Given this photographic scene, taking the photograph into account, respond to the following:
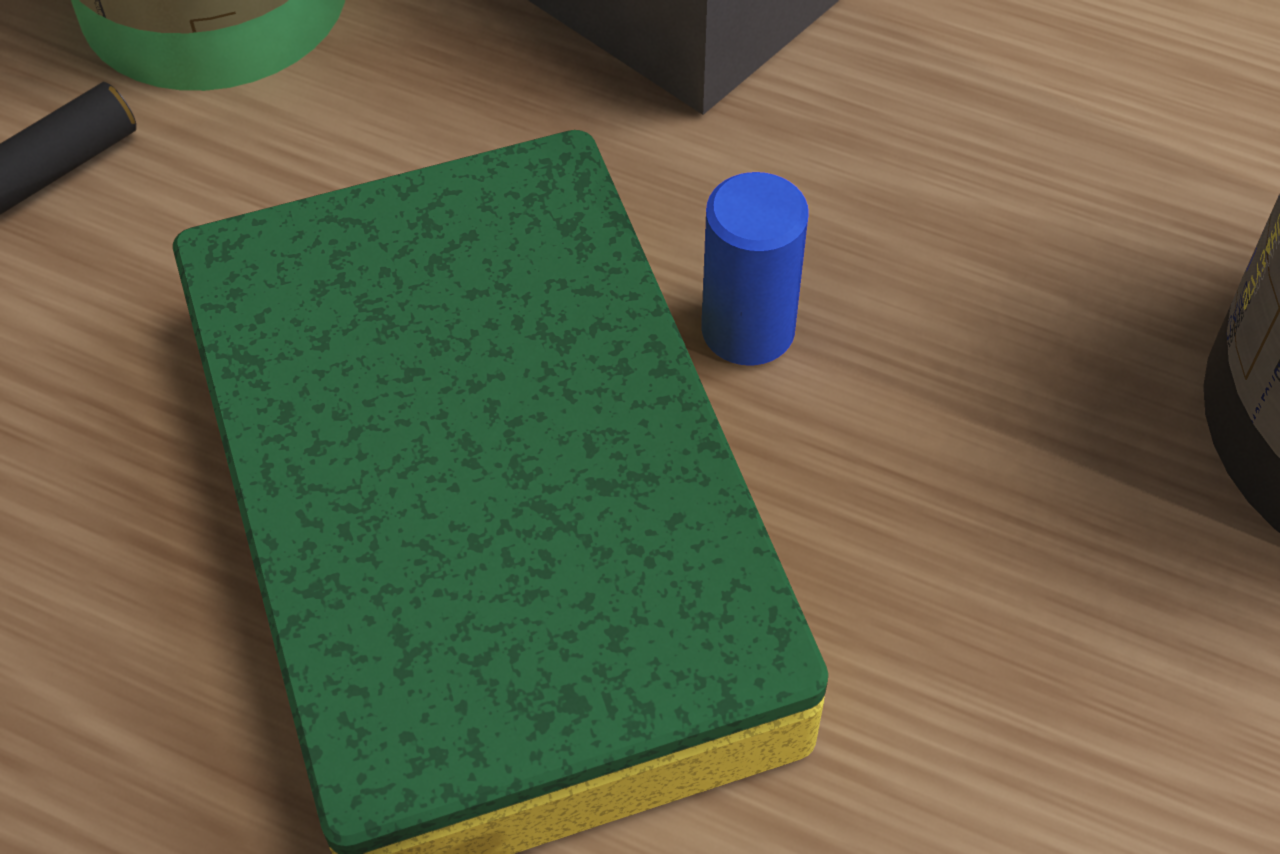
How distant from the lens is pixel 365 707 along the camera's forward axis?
0.245 m

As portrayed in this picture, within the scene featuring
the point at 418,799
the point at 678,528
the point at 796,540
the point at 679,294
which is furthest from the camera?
the point at 679,294

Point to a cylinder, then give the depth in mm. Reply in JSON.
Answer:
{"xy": [753, 267], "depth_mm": 283}

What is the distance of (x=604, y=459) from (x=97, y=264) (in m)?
0.110

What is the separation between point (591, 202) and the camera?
294 mm

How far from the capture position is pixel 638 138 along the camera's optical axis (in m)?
0.335

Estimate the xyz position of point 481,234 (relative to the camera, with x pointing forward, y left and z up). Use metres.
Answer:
(0.291, 0.026, 0.031)

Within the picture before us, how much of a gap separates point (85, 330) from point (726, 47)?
124 millimetres

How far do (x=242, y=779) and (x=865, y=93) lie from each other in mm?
171

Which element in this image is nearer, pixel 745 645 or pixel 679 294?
pixel 745 645

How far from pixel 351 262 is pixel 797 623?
94mm

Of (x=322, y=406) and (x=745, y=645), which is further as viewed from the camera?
(x=322, y=406)

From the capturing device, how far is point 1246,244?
32.0 cm

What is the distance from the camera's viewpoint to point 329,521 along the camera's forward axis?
0.261m

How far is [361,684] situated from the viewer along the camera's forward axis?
0.247 m

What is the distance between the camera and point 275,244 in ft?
0.950

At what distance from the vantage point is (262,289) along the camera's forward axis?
0.285m

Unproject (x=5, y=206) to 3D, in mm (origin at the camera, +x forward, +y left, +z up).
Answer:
(321, 113, 39)
